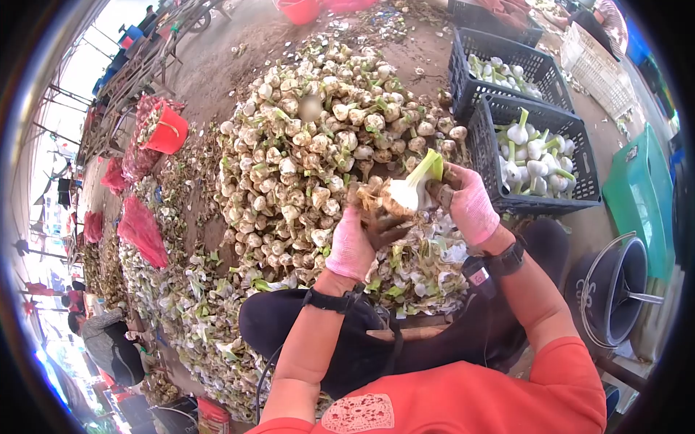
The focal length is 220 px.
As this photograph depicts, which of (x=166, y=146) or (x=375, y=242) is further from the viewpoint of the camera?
(x=166, y=146)

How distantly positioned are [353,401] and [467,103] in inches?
31.02

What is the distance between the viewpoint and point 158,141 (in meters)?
0.809

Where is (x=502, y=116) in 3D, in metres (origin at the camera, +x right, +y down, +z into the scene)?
(0.476, -0.307, 0.512)

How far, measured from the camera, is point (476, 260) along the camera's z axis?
0.268m

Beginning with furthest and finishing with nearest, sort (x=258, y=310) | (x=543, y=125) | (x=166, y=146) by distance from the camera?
1. (x=166, y=146)
2. (x=543, y=125)
3. (x=258, y=310)

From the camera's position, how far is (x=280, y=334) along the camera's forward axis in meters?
0.305

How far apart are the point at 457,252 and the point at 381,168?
13.89 inches

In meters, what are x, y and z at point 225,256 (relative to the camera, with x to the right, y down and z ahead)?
(-0.505, 0.166, 0.818)

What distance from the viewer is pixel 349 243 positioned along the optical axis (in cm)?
28.1

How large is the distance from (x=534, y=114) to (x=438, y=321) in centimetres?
72.4

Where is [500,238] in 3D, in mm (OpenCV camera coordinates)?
(201, 29, 244)

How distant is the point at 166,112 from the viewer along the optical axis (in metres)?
0.788

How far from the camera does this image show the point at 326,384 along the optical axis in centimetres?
33.9

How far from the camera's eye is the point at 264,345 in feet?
0.974

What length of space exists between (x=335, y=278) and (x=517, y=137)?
23.36 inches

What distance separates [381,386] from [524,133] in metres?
0.682

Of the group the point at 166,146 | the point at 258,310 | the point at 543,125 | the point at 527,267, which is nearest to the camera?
the point at 527,267

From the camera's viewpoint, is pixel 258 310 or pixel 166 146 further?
pixel 166 146

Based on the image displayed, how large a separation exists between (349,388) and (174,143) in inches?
52.00

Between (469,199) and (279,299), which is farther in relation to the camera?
(279,299)

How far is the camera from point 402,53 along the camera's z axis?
0.748m

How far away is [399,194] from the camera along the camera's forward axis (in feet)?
0.919
